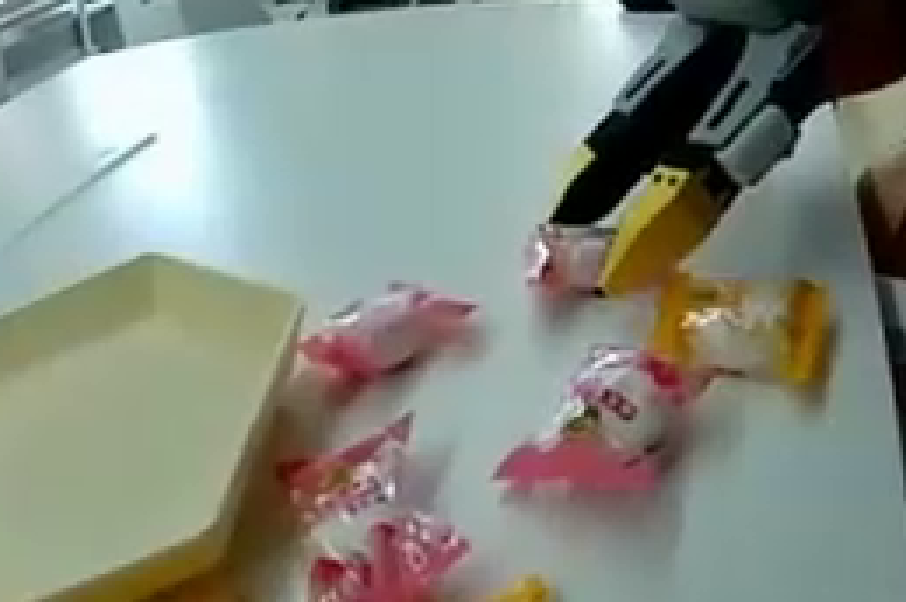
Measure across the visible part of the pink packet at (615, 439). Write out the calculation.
Actual size ≈ 3.5 cm
Edges: (566, 400), (655, 472)
Size in pixels = √((655 − 566)² + (472 − 400)²) = 114 px
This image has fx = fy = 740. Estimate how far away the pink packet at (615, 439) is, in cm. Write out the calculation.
Depth = focal length × actual size / size in pixels = 740 × 3.5 / 114 = 22.7 cm
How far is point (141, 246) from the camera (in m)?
0.418
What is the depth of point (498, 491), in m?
0.228
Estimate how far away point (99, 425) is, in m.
0.269
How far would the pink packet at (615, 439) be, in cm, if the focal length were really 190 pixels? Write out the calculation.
Depth = focal length × actual size / size in pixels = 190 × 3.5 / 114 = 5.8 cm
